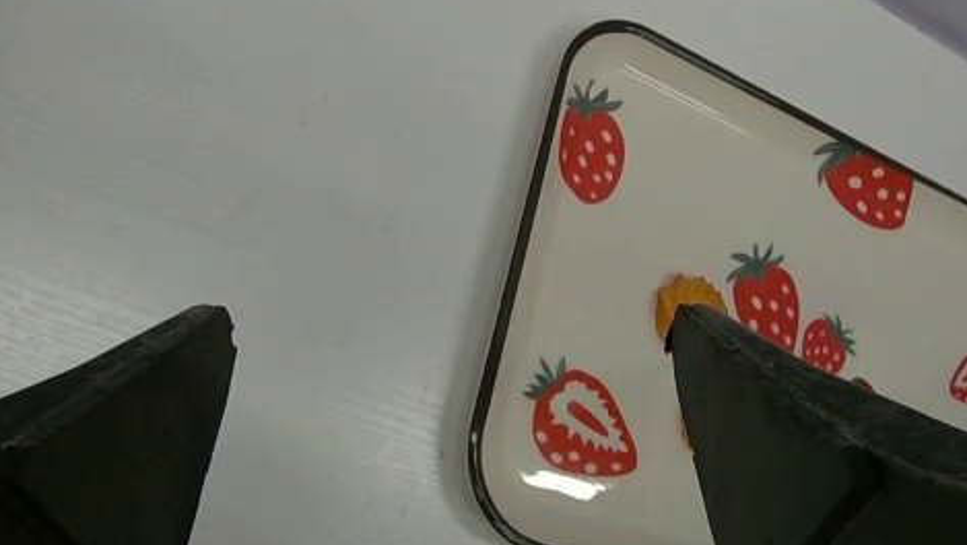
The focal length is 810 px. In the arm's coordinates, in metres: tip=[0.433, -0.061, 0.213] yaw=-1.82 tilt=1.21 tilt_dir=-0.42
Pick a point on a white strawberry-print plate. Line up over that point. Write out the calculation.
White strawberry-print plate: at (685, 184)
Spot straight below the gripper: (266, 399)
Gap right in the image ≈ 0.208 m
Gap up in the image ≈ 0.116 m
Image right, in the arm's axes = (cos(yaw), sin(yaw)) = (cos(-1.82), sin(-1.82)) = (-0.247, -0.969)
Image up, in the arm's axes = (-sin(yaw), cos(yaw)) = (0.969, -0.247)
Move = gap right × image right + gap up × image up = 0.208 × (-0.247, -0.969) + 0.116 × (0.969, -0.247) = (0.061, -0.230) m
Target = tip + move = (0.433, -0.061) + (0.061, -0.230) = (0.494, -0.291) m
Distance to move = √(0.061² + (-0.230)²) = 0.238 m
Lined up before the move (within 0.02 m)? 0.238 ≥ 0.02, so no
